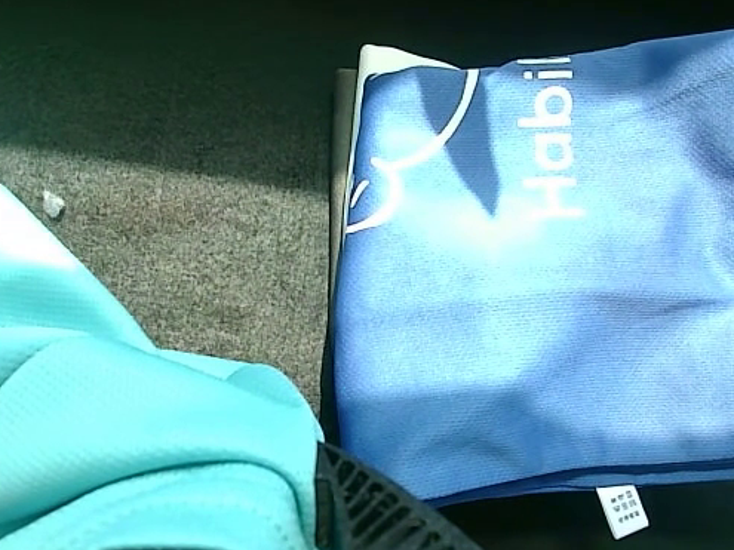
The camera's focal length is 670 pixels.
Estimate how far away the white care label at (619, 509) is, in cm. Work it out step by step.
Physical size ≈ 1.3 cm
Endpoints: (606, 515), (640, 502)
Size in pixels = √((640 - 606)² + (515 - 502)²) = 36 px
Depth = focal length · physical size / size in pixels = 670 · 1.3 / 36 = 24.2 cm
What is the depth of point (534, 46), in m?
0.316
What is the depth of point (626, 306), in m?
0.220
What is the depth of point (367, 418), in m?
0.212
